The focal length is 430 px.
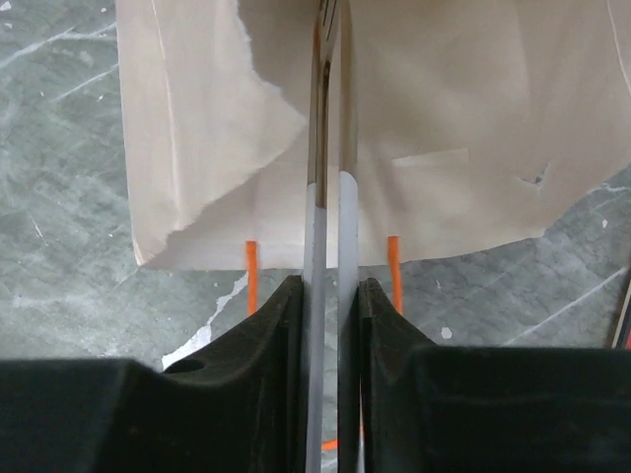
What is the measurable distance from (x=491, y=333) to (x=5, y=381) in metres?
0.266

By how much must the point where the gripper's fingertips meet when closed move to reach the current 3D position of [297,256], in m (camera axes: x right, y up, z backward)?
(-0.017, 0.006, -0.101)

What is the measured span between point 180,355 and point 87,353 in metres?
0.049

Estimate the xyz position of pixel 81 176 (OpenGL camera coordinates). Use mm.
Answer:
(-128, 33, -244)

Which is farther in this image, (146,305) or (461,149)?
(146,305)

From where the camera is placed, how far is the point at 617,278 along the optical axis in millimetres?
268

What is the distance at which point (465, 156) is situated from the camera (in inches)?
8.86

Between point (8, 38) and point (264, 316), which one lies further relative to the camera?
point (8, 38)

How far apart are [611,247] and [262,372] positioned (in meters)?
0.286

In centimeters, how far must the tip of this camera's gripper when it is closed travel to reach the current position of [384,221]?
10.5

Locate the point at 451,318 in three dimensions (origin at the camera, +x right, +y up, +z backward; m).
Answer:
(0.084, -0.051, -0.258)

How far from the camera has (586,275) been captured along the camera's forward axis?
26.6 cm

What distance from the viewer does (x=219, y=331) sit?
247mm

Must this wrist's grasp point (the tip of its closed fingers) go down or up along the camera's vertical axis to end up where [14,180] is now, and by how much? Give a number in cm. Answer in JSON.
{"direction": "up", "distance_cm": 4.8}

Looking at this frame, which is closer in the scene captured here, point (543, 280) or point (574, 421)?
point (574, 421)

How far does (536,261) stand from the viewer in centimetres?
26.3

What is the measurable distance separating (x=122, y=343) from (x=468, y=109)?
0.741ft

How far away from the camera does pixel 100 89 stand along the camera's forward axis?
0.247m

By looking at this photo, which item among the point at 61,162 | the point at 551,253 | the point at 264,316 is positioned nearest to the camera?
the point at 264,316

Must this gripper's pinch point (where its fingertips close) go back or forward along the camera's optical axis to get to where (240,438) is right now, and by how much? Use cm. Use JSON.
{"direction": "back", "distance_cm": 9.6}

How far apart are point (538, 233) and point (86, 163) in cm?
27.3

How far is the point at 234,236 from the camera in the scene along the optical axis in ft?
0.811

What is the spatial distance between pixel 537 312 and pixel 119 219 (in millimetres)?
257

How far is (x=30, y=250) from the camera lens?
0.792 ft

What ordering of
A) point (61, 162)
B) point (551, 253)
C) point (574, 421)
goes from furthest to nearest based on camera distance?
point (551, 253), point (61, 162), point (574, 421)

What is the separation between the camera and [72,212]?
244 mm

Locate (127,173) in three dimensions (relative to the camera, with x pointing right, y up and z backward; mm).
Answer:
(-103, 35, -244)
